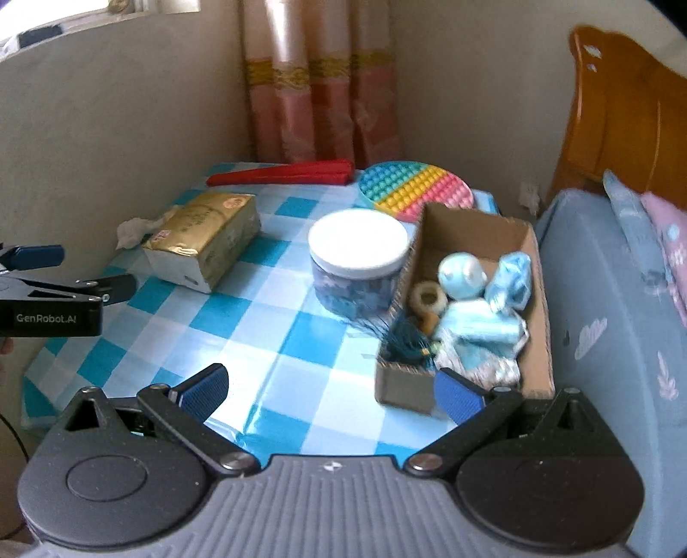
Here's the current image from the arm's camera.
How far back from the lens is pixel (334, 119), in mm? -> 666 mm, roughly.
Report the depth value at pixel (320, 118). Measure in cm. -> I'd say 65.8 cm.
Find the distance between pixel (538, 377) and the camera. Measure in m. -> I'd estimate 0.208 m.
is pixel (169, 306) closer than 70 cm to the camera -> yes
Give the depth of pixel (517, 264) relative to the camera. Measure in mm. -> 283 mm.
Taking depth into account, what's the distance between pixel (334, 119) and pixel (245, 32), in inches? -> I get 12.2 in.
